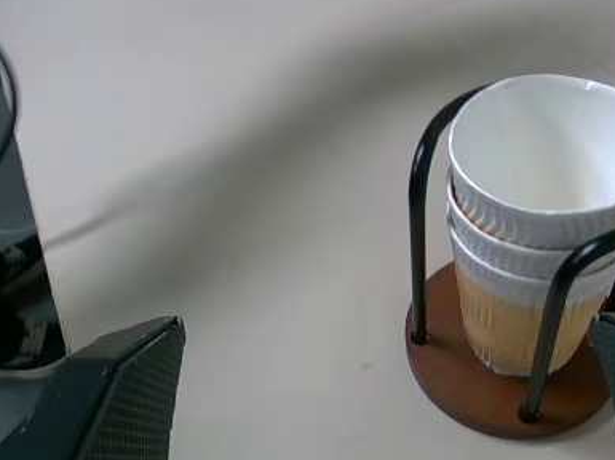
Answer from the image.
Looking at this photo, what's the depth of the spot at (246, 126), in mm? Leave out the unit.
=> 447
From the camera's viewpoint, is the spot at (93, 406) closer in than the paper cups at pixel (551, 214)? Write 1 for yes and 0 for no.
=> 1
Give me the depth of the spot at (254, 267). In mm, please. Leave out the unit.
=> 370
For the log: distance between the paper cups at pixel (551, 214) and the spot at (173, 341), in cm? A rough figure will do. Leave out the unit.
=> 14
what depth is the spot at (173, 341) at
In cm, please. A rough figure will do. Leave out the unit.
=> 10
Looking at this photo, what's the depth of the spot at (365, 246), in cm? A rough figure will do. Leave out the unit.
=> 37
